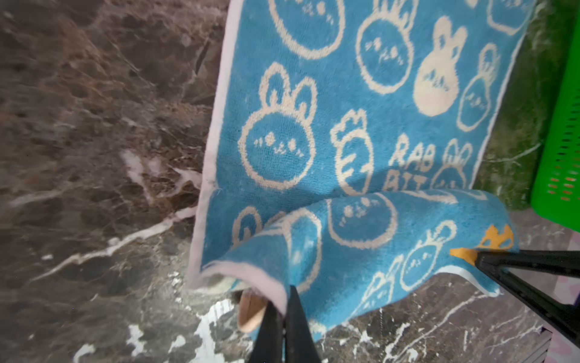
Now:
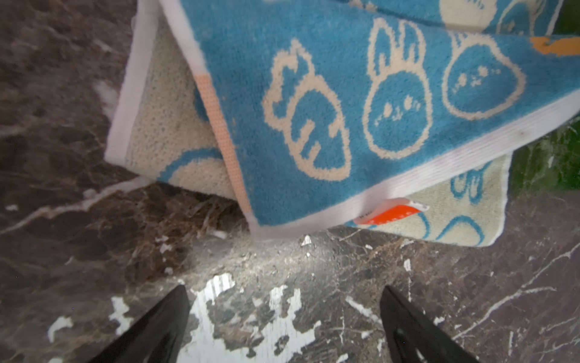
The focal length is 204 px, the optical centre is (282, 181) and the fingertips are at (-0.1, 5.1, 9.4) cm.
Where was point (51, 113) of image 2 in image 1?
[84, 178]
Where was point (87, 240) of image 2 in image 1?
[110, 279]
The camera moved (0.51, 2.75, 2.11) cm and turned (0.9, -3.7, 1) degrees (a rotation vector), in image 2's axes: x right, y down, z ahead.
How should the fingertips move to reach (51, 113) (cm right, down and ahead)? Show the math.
Same point in image 1: (84, 178)
Lens distortion: small
Without the rotation = (84, 178) rotated by (-0.9, 3.7, -1) degrees = (108, 184)
Parallax in y = 184 − 113 = 71 px
Pixels from centre = 184 − 181 = 3 px
Depth = (focal length × move down − pixels from centre × move ahead) ÷ parallax = (204 × 2.75 − 3 × 2.11) ÷ 71 = (561 − 6.33) ÷ 71 = 554.67 ÷ 71 = 7.8 cm
Right of the camera ≈ -8.9 cm
Down from the camera ≈ -2.4 cm
Offset = (right, down, depth) − fingertips = (-8.9, -2.4, 7.8) − (-0.1, 5.1, 9.4) = (-8.8, -7.5, -1.6) cm
Between the fingers? no
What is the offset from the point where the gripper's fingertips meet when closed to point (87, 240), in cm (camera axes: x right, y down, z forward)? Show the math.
Same point in image 1: (110, 279)
Lens distortion: small
Without the rotation = (110, 279) rotated by (-0.9, 3.7, -1) degrees = (132, 281)
Parallax in x = 132 − 87 = 45 px
Pixels from centre = 132 − 282 = -150 px
Depth = (focal length × move right − pixels from centre × move ahead) ÷ parallax = (204 × 0.51 − (-150) × 2.11) ÷ 45 = (104.04 − (-316.5)) ÷ 45 = 420.54 ÷ 45 = 9.3 cm
Right of the camera ≈ -9.0 cm
Down from the camera ≈ 2.5 cm
Offset = (right, down, depth) − fingertips = (-9.0, 2.5, 9.3) − (-0.1, 5.1, 9.4) = (-8.9, -2.6, -0.1) cm
Between the fingers? no
